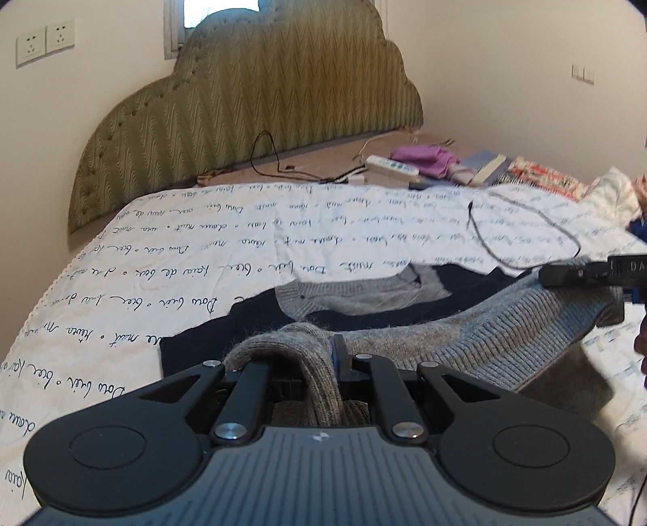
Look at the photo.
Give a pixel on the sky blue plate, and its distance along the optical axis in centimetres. sky blue plate not found
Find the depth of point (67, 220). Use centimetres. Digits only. 58.1
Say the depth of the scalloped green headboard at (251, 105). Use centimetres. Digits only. 86.9
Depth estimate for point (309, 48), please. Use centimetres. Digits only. 93.1
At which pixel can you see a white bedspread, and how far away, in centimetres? (134, 283), 35.7 centimeters
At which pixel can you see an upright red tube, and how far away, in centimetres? upright red tube not found
